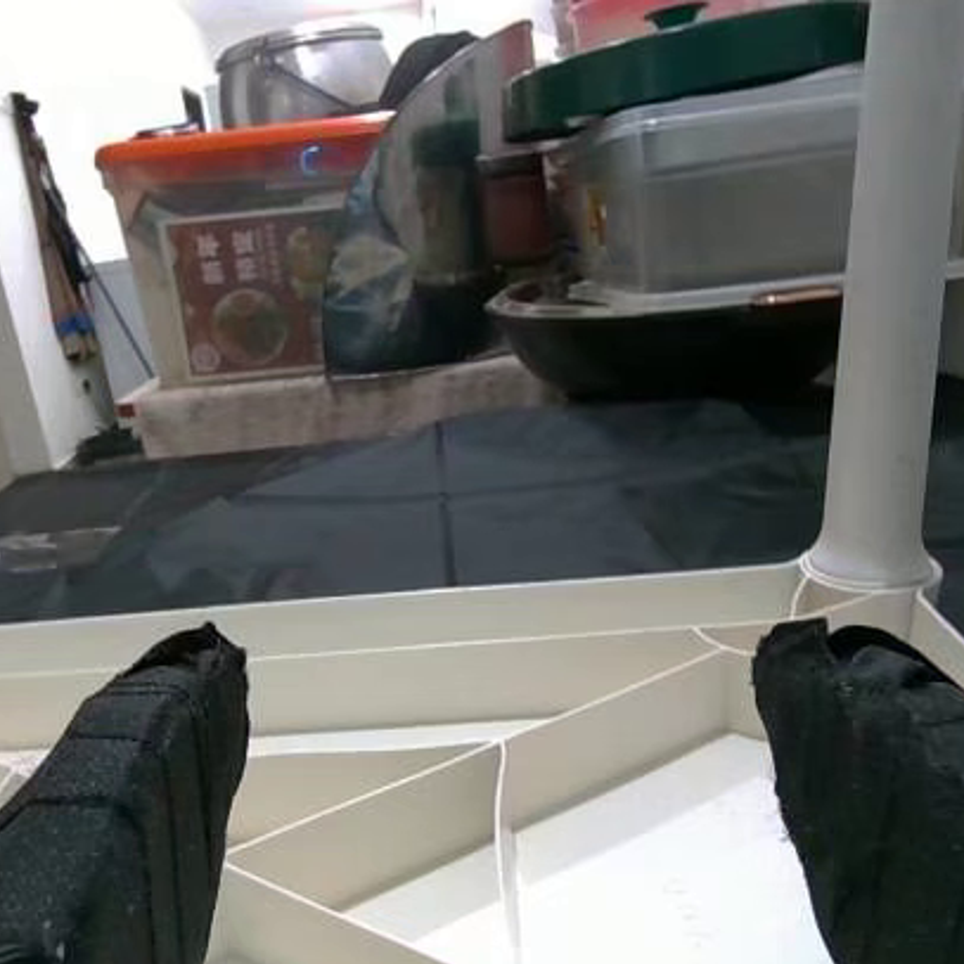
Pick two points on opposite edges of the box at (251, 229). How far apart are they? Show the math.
Actual span ≈ 28.2 cm
Edge pixels: (241, 130), (266, 375)
Span in pixels = √((266 − 241)² + (375 − 130)²) = 246 px
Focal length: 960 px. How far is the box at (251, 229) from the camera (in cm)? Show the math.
Distance = focal length × actual span ÷ span in pixels = 960 × 28.2 ÷ 246 = 110.0 cm
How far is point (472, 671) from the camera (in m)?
0.383
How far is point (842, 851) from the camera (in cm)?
8.7
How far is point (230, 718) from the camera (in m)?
0.102
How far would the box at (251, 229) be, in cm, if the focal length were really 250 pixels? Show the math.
Distance = focal length × actual span ÷ span in pixels = 250 × 28.2 ÷ 246 = 28.7 cm
